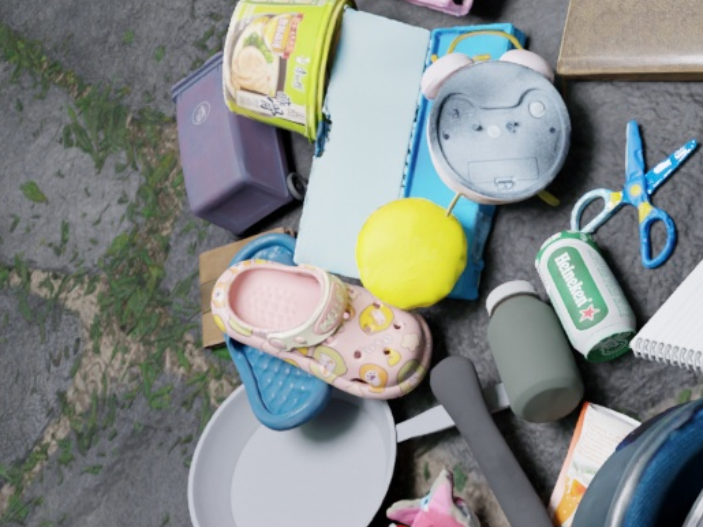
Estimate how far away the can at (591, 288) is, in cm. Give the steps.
Edges: (556, 234), (618, 357)
Physical size across the view ≈ 10.8 cm
Size in pixels = √((618 − 556)² + (357 − 234)²) = 138 px
Focal length ≈ 1250 px
Depth = focal length × physical size / size in pixels = 1250 × 10.8 / 138 = 97.8 cm
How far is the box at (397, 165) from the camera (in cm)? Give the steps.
Edges: (504, 22), (452, 298)
Physical size across the view ≈ 25.0 cm
Size in pixels = √((504 − 452)² + (298 − 22)²) = 281 px
Depth = focal length × physical size / size in pixels = 1250 × 25.0 / 281 = 111.2 cm
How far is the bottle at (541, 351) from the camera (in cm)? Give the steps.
Edges: (509, 281), (553, 422)
Physical size across the view ≈ 11.6 cm
Size in pixels = √((553 − 509)² + (422 − 281)²) = 148 px
Depth = focal length × physical size / size in pixels = 1250 × 11.6 / 148 = 98.0 cm
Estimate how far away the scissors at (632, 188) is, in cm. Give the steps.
Edges: (698, 142), (640, 256)
Physical size across the view ≈ 10.3 cm
Size in pixels = √((698 − 640)² + (256 − 142)²) = 128 px
Depth = focal length × physical size / size in pixels = 1250 × 10.3 / 128 = 100.6 cm
